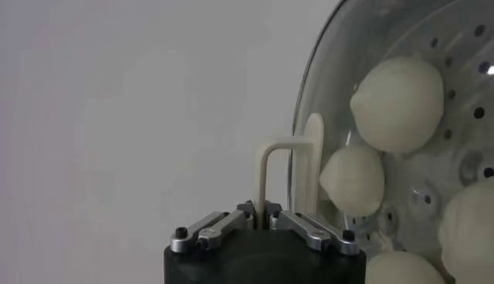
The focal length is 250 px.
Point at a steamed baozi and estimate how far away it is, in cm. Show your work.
Location: (398, 100)
Edges: (375, 149), (420, 59)
Apparent size = √((420 − 375)² + (149 − 59)²) = 101 px
Physical size ≈ 7.4 cm
Depth = focal length × physical size / apparent size = 250 × 7.4 / 101 = 18.3 cm
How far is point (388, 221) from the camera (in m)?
0.24
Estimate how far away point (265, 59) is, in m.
0.44
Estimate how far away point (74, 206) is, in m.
0.45
